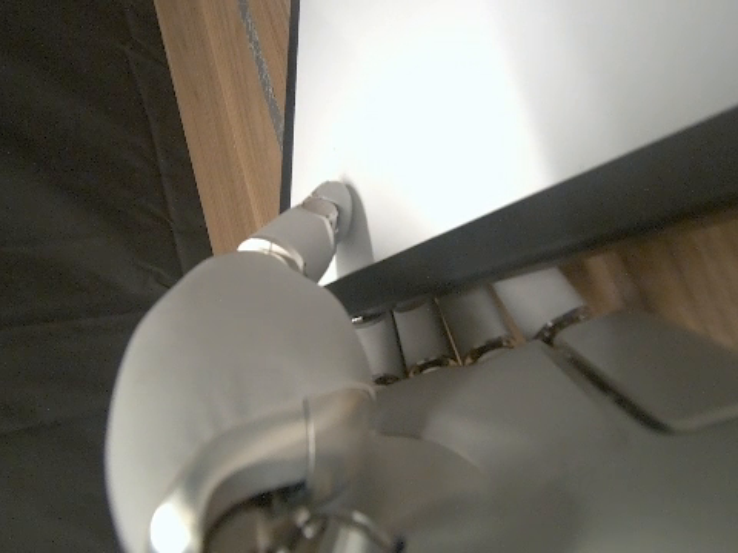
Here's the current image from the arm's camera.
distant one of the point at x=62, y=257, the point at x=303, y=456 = point at x=62, y=257
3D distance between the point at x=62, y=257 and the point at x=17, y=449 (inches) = 7.8
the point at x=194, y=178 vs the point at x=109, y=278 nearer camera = point at x=109, y=278
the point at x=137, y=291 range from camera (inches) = 17.2
